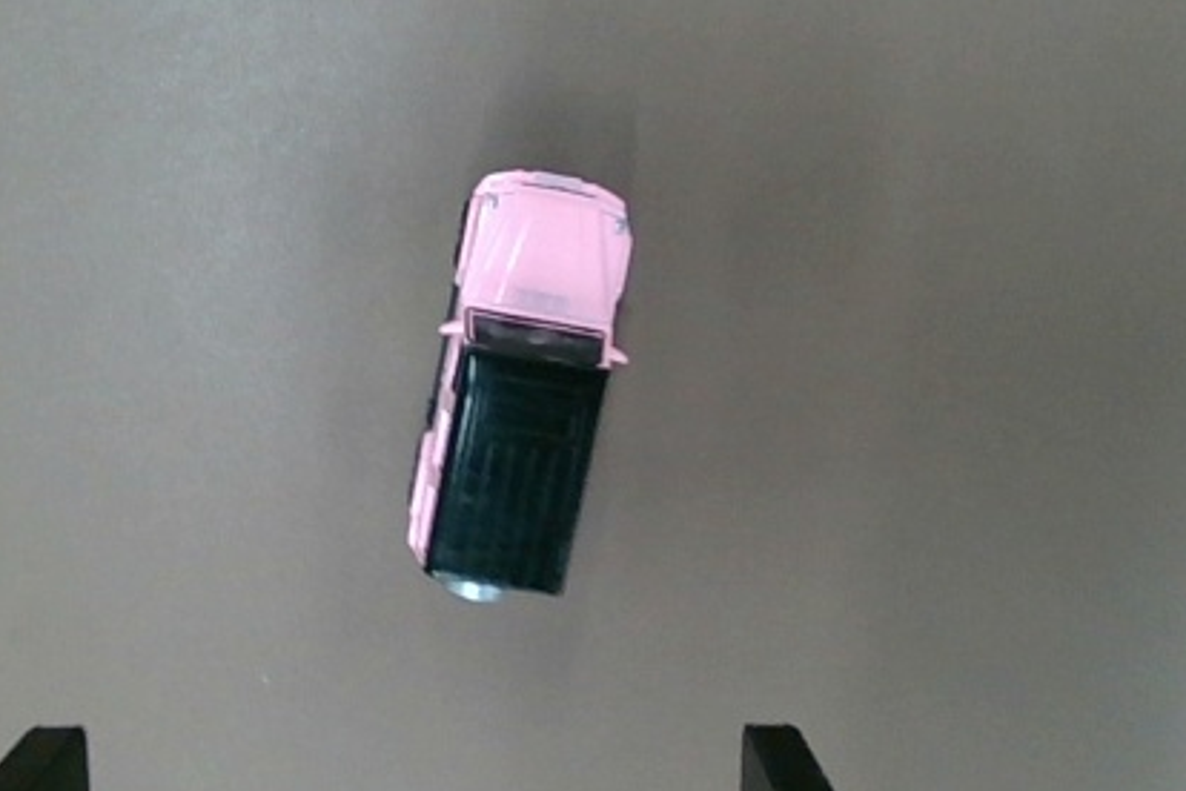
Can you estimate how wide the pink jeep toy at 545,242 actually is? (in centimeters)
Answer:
Probably around 4.8 centimeters.
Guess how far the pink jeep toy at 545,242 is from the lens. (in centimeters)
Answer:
Roughly 32.9 centimeters from the viewpoint.
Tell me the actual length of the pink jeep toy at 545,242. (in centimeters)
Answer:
It's about 12.8 centimeters long.
